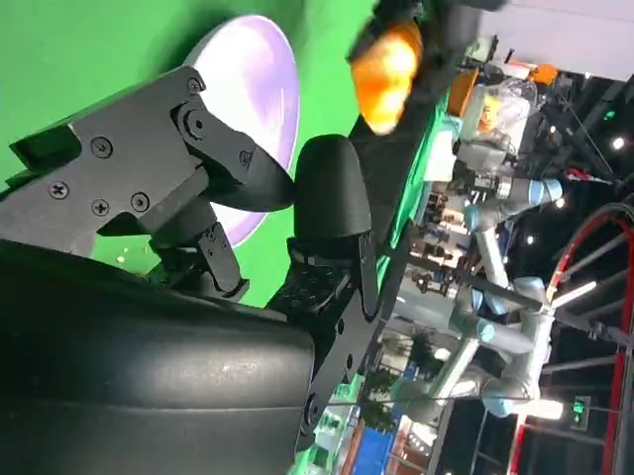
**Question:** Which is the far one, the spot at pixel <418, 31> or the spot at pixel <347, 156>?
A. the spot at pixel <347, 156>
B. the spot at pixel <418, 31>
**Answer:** B. the spot at pixel <418, 31>

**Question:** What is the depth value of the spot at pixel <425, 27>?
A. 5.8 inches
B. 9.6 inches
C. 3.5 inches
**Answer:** B. 9.6 inches

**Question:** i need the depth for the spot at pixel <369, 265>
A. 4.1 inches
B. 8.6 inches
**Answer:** A. 4.1 inches

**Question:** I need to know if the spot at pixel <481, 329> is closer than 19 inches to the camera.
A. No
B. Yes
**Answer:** A. No

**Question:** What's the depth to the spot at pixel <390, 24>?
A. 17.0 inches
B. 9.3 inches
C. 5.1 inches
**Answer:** B. 9.3 inches

